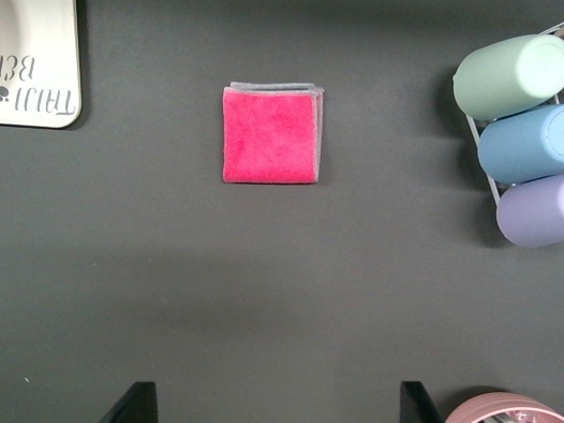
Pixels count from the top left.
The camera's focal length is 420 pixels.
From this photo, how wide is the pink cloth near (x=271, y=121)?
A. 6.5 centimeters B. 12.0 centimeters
B.
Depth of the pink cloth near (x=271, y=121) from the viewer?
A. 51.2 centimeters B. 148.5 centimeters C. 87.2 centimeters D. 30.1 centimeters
A.
